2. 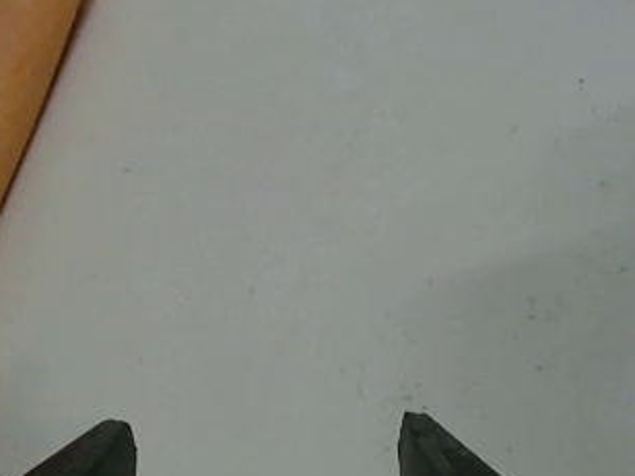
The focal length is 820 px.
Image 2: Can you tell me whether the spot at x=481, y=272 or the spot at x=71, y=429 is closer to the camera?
spot at x=481, y=272
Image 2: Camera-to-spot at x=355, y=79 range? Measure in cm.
36.5
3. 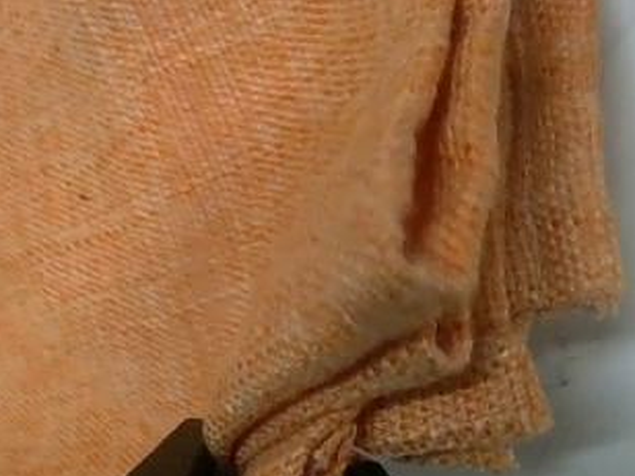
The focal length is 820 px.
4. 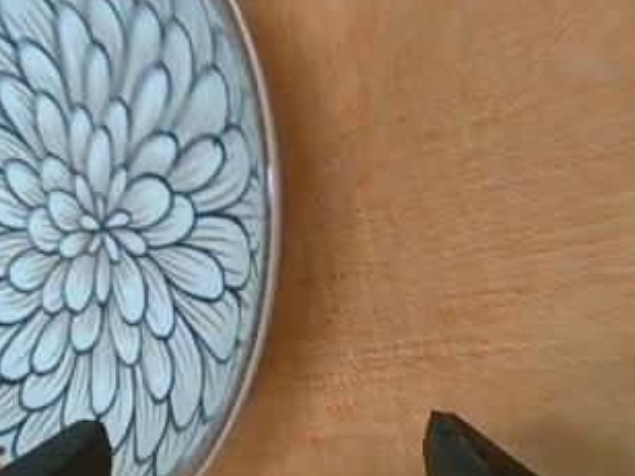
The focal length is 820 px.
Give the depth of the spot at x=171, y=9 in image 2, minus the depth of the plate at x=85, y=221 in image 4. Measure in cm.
21.1
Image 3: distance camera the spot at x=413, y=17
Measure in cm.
13.1
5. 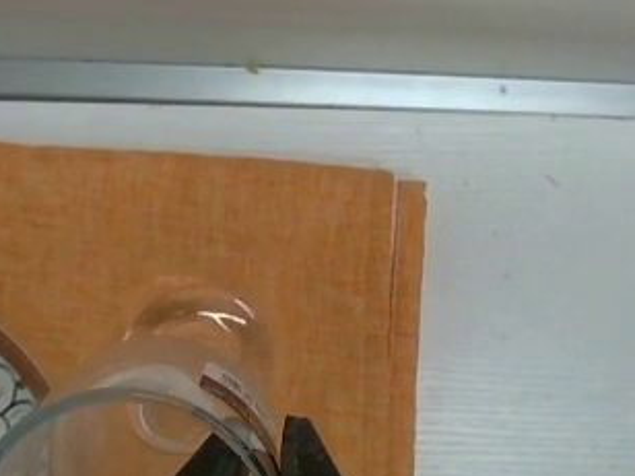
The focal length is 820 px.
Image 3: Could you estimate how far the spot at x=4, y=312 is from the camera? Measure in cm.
19.3
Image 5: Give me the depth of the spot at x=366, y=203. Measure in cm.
38.8
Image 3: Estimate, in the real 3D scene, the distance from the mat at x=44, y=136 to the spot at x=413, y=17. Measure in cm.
9.6
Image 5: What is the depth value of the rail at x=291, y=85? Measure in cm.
43.6
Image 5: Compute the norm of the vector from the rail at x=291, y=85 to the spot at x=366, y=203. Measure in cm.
8.7
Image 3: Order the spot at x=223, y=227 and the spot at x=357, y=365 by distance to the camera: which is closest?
spot at x=357, y=365
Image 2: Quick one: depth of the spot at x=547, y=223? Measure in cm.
27.7
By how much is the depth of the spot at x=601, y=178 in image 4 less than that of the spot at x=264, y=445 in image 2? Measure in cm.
15.1
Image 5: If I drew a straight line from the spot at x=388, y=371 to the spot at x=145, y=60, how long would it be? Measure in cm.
20.5
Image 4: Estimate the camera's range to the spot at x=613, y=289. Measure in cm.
17.5
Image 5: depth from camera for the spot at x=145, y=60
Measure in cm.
43.2
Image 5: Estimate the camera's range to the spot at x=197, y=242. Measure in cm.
39.1
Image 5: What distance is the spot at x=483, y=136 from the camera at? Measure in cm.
43.5
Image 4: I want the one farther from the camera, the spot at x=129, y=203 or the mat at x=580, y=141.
spot at x=129, y=203
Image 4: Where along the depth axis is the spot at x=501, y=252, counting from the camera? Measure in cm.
19.2
